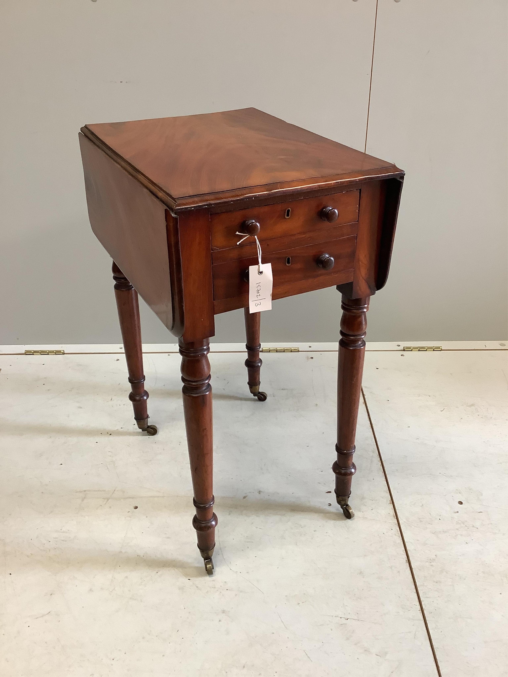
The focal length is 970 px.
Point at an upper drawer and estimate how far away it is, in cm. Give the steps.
Pixel: (284, 218)
Endpoints: (211, 231), (357, 204)
Size in the image = sqrt((357 - 211)^2 + (231 - 204)^2) = 148 px
Physical size: about 26.1 cm
Distance from the camera = focal length * physical size / size in the image = 970 * 26.1 / 148 = 171.1 cm
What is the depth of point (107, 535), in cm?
204.9
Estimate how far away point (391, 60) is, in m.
2.382
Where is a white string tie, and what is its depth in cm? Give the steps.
Pixel: (257, 247)
Endpoints: (244, 233), (262, 273)
Size in the image = sqrt((262 - 244)^2 + (273 - 233)^2) = 44 px
Physical size: about 7.8 cm
Distance from the camera = focal length * physical size / size in the image = 970 * 7.8 / 44 = 172.0 cm
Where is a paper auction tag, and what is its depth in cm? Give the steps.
Pixel: (260, 288)
Endpoints: (259, 312), (261, 263)
Size in the image = sqrt((261 - 259)^2 + (312 - 263)^2) = 49 px
Physical size: about 8.7 cm
Distance from the camera = focal length * physical size / size in the image = 970 * 8.7 / 49 = 172.2 cm
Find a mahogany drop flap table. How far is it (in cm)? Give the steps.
Pixel: (204, 264)
Endpoints: (208, 115), (347, 514)
Size in the image = sqrt((347 - 208)^2 + (514 - 115)^2) = 423 px
Physical size: about 77.0 cm
Distance from the camera = focal length * physical size / size in the image = 970 * 77.0 / 423 = 176.6 cm
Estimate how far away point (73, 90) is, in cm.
238.3
